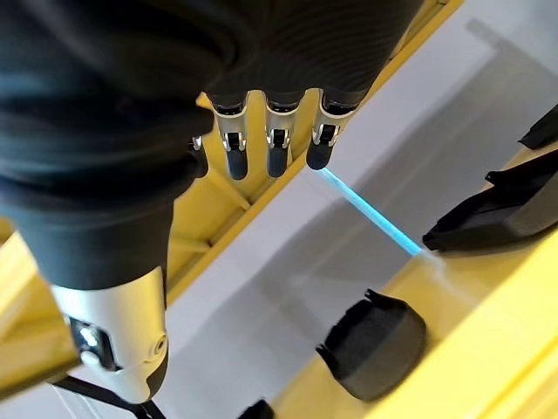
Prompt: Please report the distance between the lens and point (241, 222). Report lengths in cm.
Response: 64.6 centimeters

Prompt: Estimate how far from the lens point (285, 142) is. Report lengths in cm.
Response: 17.1 centimeters

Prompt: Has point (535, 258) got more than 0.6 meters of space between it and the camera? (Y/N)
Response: N

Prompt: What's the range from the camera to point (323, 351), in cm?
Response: 41.7 centimeters

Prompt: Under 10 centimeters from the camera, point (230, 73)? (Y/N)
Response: Y

